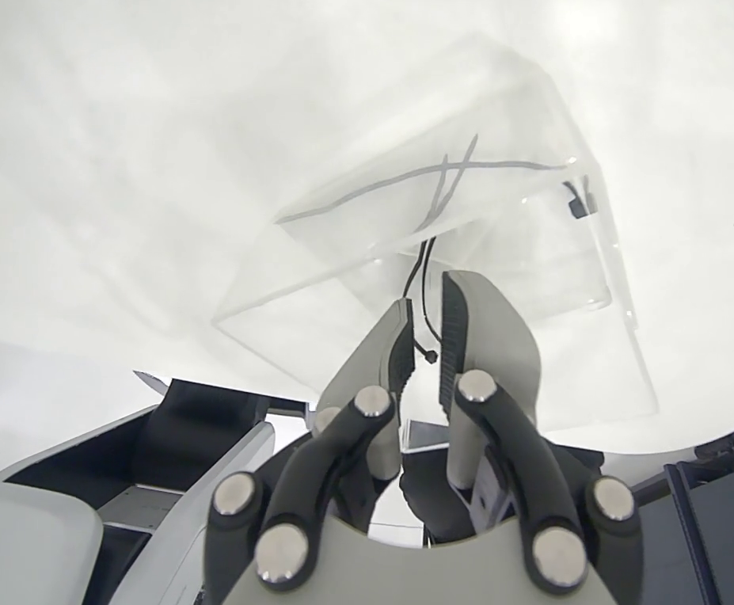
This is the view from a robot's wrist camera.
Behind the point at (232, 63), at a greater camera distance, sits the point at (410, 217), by 0.022 metres.
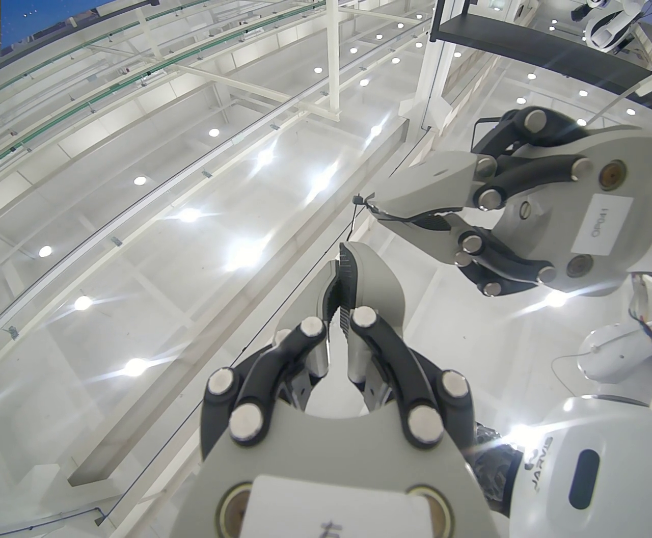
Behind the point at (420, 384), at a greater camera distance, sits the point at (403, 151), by 4.504 metres.
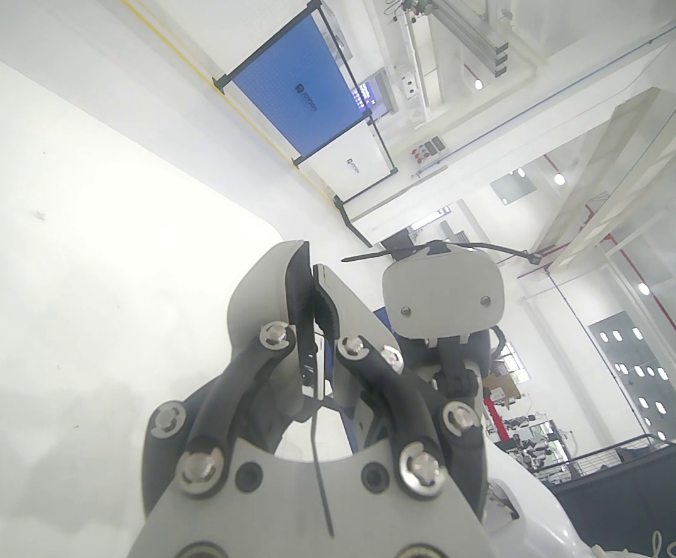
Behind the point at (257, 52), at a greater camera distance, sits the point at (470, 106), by 1.375 metres.
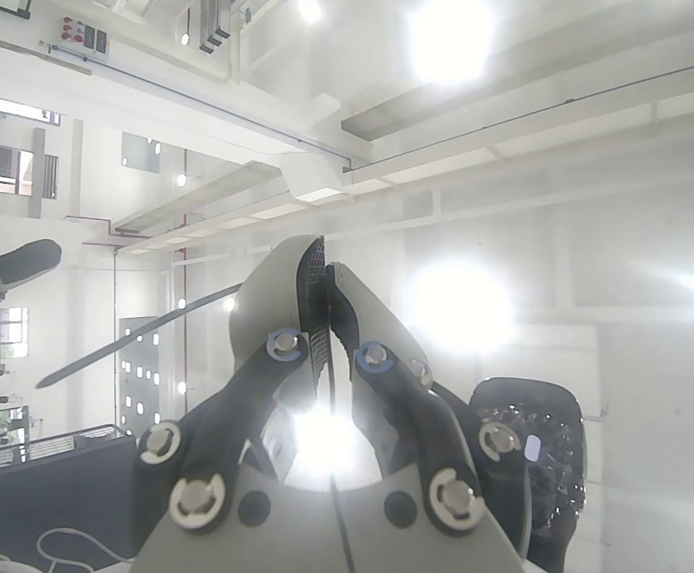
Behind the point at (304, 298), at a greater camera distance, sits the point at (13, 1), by 2.494 metres.
